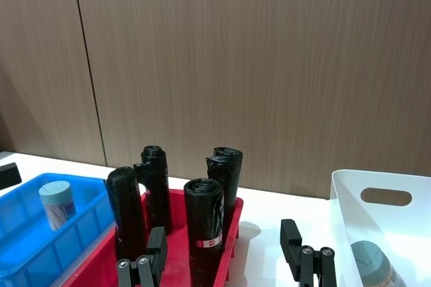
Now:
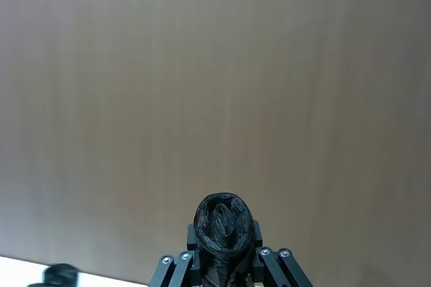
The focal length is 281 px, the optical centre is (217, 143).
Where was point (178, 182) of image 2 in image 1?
[296, 92]
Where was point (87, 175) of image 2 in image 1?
[213, 94]
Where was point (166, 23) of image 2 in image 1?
out of view
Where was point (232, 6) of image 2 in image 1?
out of view
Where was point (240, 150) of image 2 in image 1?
[357, 55]
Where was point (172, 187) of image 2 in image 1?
[291, 97]
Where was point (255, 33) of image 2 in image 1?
out of view
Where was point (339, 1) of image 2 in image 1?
out of view
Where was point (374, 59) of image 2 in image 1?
out of view
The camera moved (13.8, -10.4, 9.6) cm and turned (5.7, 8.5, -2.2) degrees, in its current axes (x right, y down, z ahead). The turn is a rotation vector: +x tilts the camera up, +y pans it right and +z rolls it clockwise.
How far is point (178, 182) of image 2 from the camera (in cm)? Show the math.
In image 1: (296, 92)
Lens distortion: small
Corrected for the turn = (296, 92) rotated by (-5.7, -8.5, 2.2) degrees = (253, 124)
Shift in x = 253 - 178 = 75 px
Pixels from centre = 253 - 217 = 36 px
Depth = (focal length · move right - pixels from centre · move ahead) / shift = (281 · 13.8 - 36 · 9.6) / 75 = (3877.8 - 345.6) / 75 = 3532.2 / 75 = 47.1 cm
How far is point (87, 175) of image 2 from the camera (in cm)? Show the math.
In image 1: (213, 94)
Lens distortion: small
Corrected for the turn = (213, 94) rotated by (-5.7, -8.5, 2.2) degrees = (173, 121)
Shift in x = 173 - 87 = 86 px
Pixels from centre = 173 - 217 = -44 px
Depth = (focal length · move right - pixels from centre · move ahead) / shift = (281 · 13.8 - (-44) · 9.6) / 86 = (3877.8 - (-422.4)) / 86 = 4300.2 / 86 = 50.0 cm
